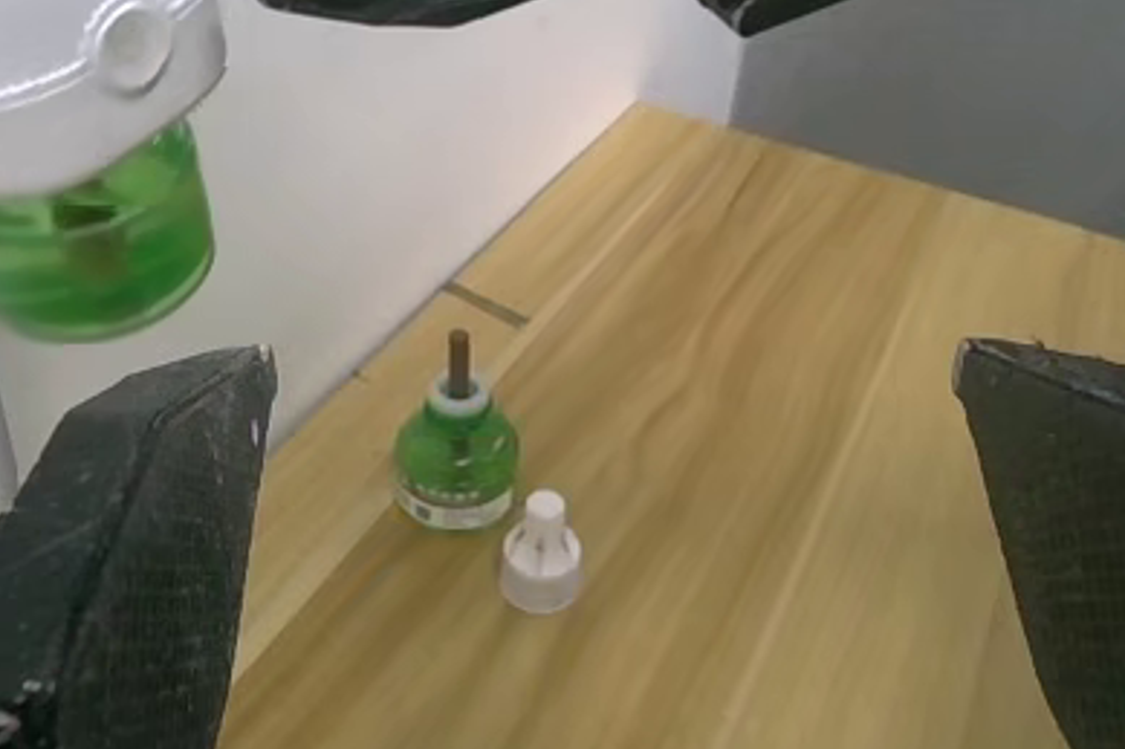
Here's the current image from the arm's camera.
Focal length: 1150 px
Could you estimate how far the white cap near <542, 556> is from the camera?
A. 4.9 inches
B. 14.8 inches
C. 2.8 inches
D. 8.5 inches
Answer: B
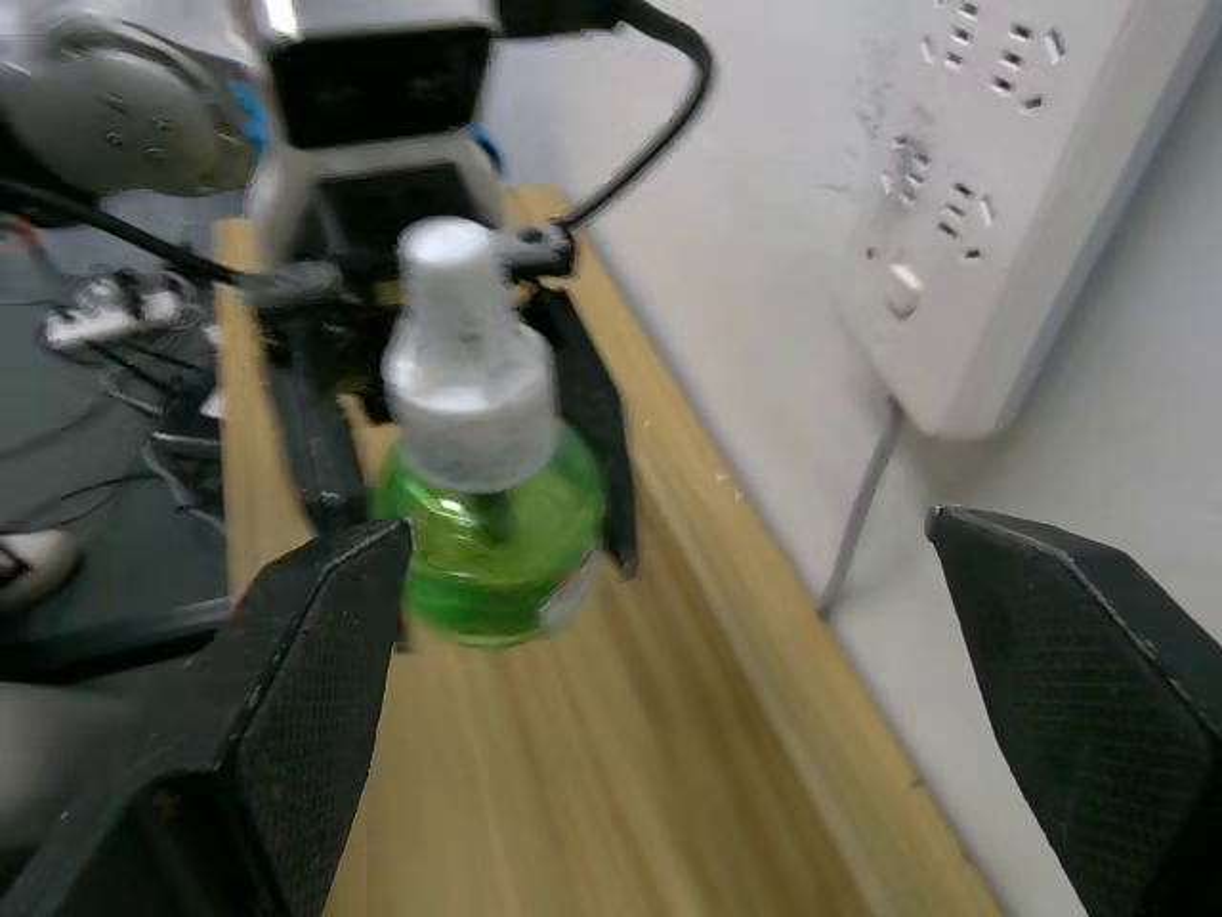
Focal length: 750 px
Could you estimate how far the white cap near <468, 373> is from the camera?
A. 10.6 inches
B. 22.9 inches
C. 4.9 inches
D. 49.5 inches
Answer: C
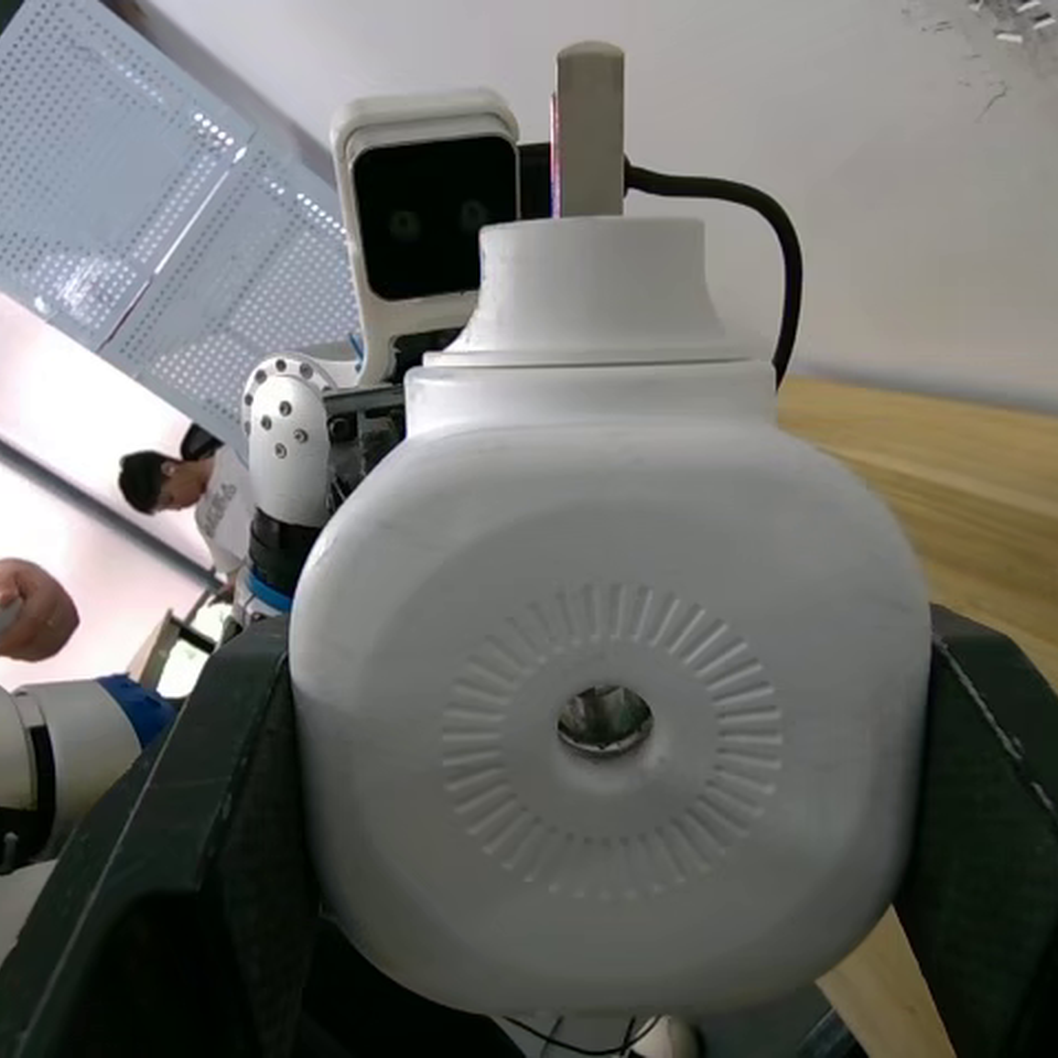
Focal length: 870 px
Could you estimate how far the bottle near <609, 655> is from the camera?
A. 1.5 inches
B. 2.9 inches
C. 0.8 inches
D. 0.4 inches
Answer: B
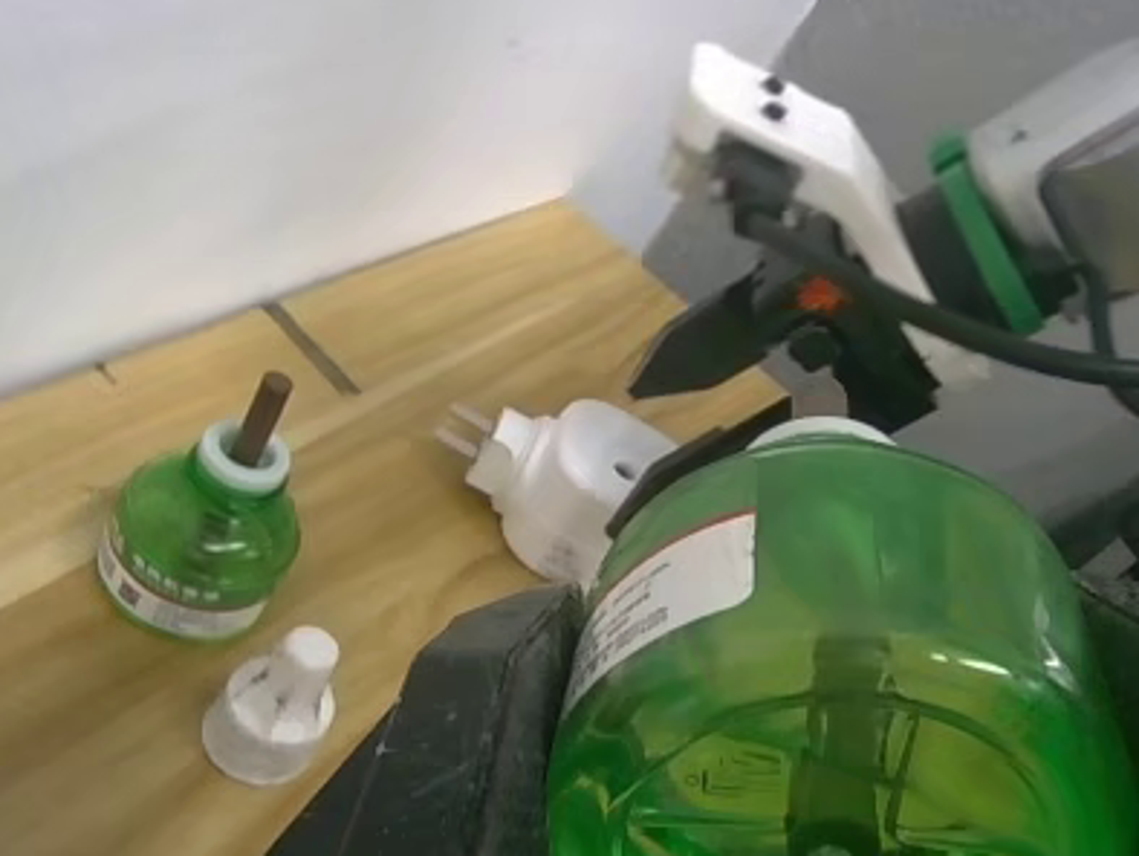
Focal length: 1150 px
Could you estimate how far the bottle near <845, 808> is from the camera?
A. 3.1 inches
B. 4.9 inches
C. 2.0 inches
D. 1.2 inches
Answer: A
